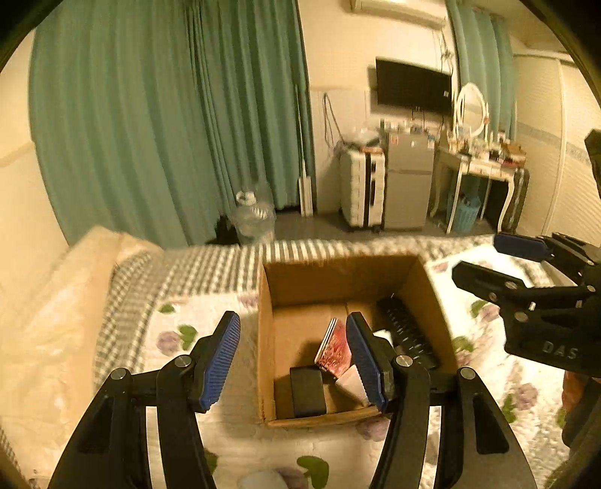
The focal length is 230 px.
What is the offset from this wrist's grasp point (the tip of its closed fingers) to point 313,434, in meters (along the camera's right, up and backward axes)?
(0.026, -0.172, -0.083)

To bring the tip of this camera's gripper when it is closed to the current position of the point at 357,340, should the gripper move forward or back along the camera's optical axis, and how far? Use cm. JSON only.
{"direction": "back", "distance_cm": 3.1}

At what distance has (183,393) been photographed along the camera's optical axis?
2.40 inches

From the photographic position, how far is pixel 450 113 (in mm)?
1392

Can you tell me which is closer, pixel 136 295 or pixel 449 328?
pixel 449 328

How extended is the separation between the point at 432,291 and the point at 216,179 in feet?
6.941

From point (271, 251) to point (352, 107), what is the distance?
174.3cm

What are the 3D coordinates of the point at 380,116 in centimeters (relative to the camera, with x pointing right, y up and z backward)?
(74.6, 119.0, -158.7)

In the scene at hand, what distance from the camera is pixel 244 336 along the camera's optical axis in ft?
1.104

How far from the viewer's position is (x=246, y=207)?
4.916 feet

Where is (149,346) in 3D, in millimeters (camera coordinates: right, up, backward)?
(-235, -145, -309)

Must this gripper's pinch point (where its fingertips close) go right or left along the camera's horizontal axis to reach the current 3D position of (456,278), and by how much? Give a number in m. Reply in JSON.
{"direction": "right", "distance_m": 0.109}

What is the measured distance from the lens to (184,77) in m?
1.252

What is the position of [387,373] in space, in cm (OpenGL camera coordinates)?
(3.5, -4.2, -7.2)

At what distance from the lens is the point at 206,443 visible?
198 mm

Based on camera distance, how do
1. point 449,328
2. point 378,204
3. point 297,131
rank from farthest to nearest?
point 297,131
point 378,204
point 449,328

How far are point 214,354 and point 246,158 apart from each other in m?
2.141

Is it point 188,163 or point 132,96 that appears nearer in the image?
point 132,96

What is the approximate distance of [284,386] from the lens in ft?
0.911

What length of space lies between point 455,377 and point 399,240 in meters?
0.466

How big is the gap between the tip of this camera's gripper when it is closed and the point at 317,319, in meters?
0.227

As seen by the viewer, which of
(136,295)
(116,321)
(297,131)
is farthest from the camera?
(297,131)

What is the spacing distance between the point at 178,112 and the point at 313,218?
1.479 m

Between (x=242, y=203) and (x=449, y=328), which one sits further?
(x=242, y=203)

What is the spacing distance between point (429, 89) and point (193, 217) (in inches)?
88.07

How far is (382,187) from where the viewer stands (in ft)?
5.151

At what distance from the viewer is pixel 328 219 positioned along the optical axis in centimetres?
207.2
